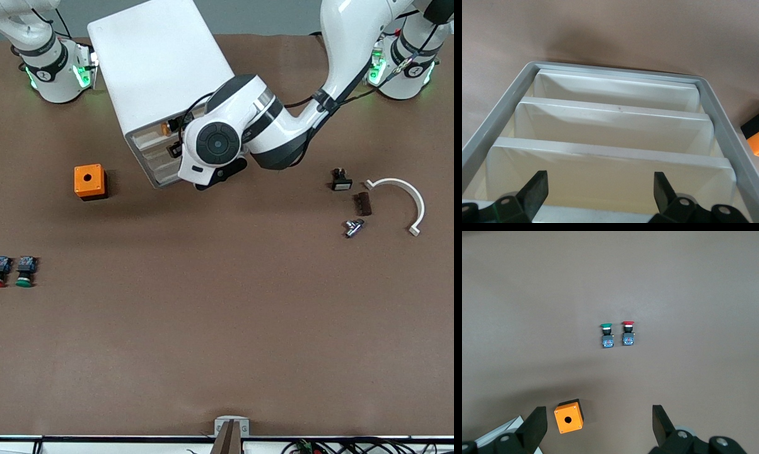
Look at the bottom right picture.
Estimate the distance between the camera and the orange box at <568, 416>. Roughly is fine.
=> 22 in
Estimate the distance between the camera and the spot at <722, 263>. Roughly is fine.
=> 24 in
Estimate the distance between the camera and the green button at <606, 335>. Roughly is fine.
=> 23 in
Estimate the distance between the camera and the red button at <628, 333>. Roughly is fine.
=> 23 in
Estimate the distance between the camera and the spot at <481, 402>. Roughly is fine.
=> 24 in
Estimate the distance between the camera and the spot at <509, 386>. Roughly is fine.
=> 24 in
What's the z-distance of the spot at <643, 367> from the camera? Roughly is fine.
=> 25 in
